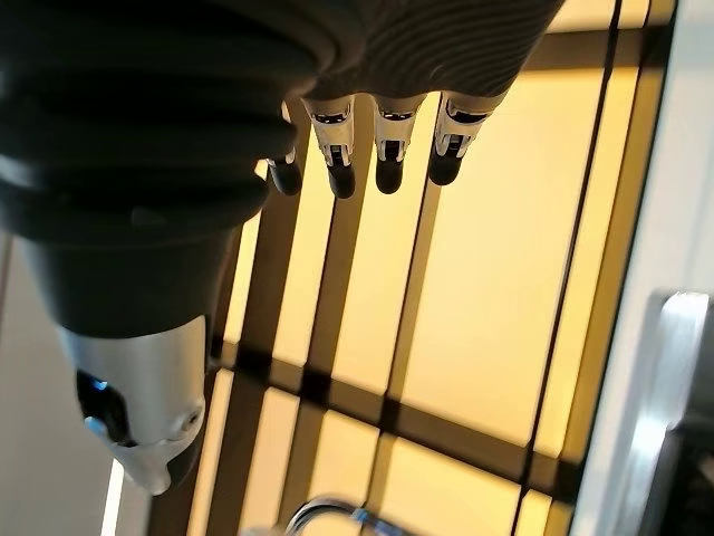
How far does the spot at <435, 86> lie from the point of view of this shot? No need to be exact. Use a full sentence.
The depth of the spot at <435, 86> is 93 mm.
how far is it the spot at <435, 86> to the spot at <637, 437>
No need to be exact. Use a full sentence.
The direct distance between the spot at <435, 86> and the spot at <637, 437> works out to 448 mm.
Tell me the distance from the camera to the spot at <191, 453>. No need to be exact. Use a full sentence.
The spot at <191, 453> is at a depth of 87 mm.
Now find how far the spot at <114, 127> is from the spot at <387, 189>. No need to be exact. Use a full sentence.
distance from the spot at <387, 189> to the spot at <114, 127> is roughly 155 mm
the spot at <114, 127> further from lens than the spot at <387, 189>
No.
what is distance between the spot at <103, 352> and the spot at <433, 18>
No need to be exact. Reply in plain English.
Straight-line distance, the spot at <103, 352> to the spot at <433, 18>: 93 mm.
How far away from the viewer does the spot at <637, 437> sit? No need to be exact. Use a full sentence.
The spot at <637, 437> lies at roughly 367 mm from the camera.
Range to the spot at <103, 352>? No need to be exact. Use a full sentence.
The distance between the camera and the spot at <103, 352> comes out to 67 mm.
